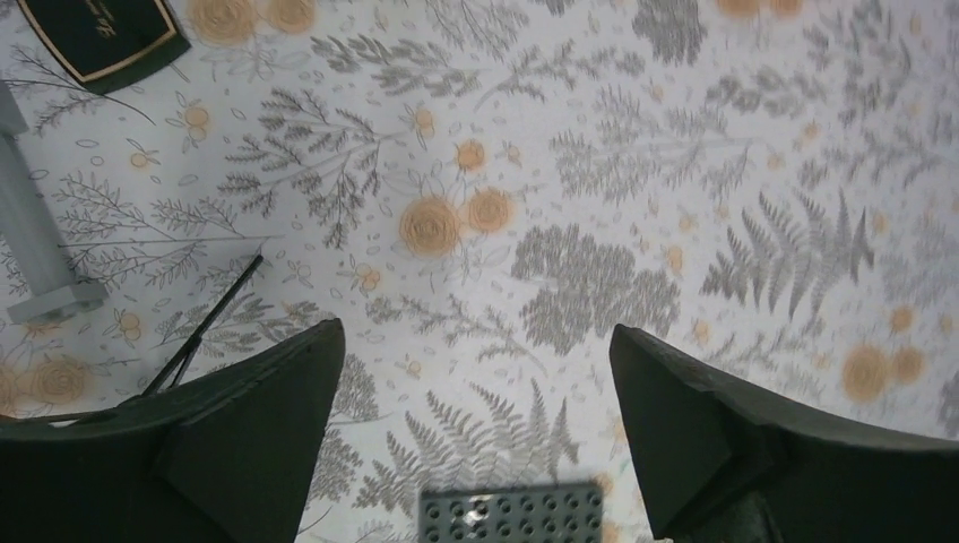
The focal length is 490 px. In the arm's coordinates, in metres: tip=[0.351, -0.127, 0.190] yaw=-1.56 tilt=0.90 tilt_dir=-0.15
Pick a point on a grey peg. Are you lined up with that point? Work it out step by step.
Grey peg: at (65, 296)
Going straight down, the gripper lands at: (426, 306)
Offset right in the image ≈ -0.197 m
Offset up in the image ≈ 0.008 m
Image right, in the arm's axes = (cos(yaw), sin(yaw)) = (cos(-1.56), sin(-1.56)) = (0.011, -1.000)
Image up, in the arm's axes = (-sin(yaw), cos(yaw)) = (1.000, 0.011)
Move = offset right × image right + offset up × image up = -0.197 × (0.011, -1.000) + 0.008 × (1.000, 0.011) = (0.006, 0.197) m
Goal = tip + move = (0.351, -0.127) + (0.006, 0.197) = (0.357, 0.070) m
Length of the move = √(0.006² + 0.197²) = 0.197 m
Lined up (within 0.02 m)? 0.197 ≥ 0.02, so no
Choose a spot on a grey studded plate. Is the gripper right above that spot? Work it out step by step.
Grey studded plate: at (551, 514)
Going straight down, the gripper lands at: (426, 306)
Offset right in the image ≈ 0.085 m
Offset up in the image ≈ -0.143 m
Image right, in the arm's axes = (cos(yaw), sin(yaw)) = (cos(-1.56), sin(-1.56)) = (0.011, -1.000)
Image up, in the arm's axes = (-sin(yaw), cos(yaw)) = (1.000, 0.011)
Move = offset right × image right + offset up × image up = 0.085 × (0.011, -1.000) + (-0.143) × (1.000, 0.011) = (-0.142, -0.087) m
Goal = tip + move = (0.351, -0.127) + (-0.142, -0.087) = (0.209, -0.214) m
Length of the move = √((-0.142)² + (-0.087)²) = 0.167 m
Lined up (within 0.02 m)? 0.167 ≥ 0.02, so no
